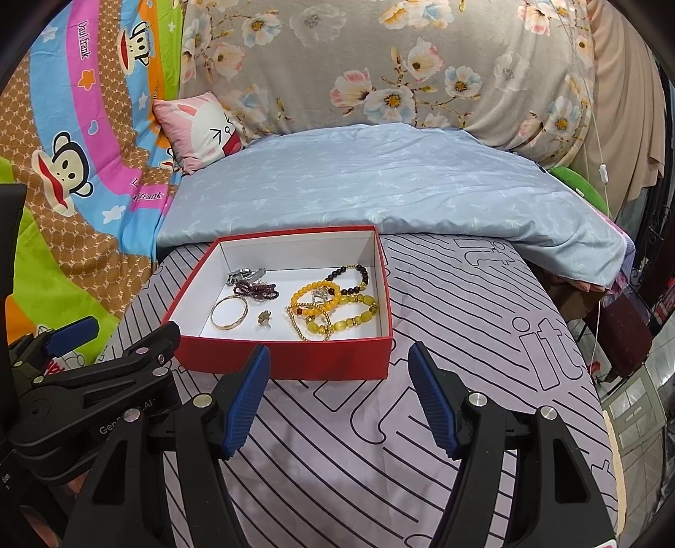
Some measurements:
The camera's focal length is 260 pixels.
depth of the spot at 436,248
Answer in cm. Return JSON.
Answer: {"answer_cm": 39.5}
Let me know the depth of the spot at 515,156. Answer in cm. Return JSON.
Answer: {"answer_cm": 83.0}
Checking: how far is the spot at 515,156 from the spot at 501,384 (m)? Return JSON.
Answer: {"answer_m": 1.072}
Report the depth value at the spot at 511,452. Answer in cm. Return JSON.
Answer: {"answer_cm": 15.9}
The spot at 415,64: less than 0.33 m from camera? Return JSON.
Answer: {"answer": false}
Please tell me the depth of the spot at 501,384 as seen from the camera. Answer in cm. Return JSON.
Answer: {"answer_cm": 21.3}
